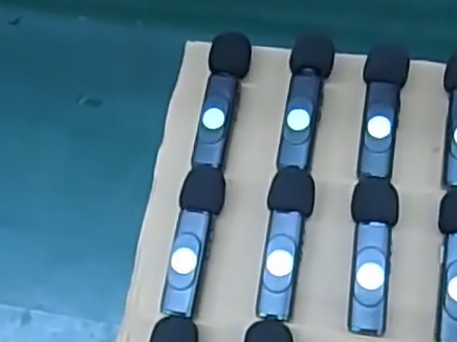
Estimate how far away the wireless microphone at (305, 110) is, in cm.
33.4
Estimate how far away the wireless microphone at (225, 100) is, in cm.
34.1
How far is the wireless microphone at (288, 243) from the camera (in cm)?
31.3
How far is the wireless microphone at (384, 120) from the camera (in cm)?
33.0
